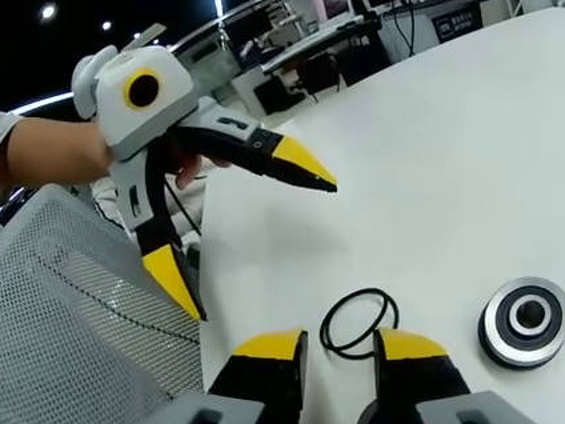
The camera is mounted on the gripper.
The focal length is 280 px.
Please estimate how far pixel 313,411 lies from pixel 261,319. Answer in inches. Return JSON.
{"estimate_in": 3.1}
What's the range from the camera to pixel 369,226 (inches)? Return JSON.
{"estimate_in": 7.9}
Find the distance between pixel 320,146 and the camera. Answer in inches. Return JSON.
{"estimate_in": 13.8}
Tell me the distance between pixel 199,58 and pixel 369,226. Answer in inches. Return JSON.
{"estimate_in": 221.6}
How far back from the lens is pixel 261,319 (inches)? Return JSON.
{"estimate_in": 7.4}
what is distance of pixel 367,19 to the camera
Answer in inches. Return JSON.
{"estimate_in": 22.2}
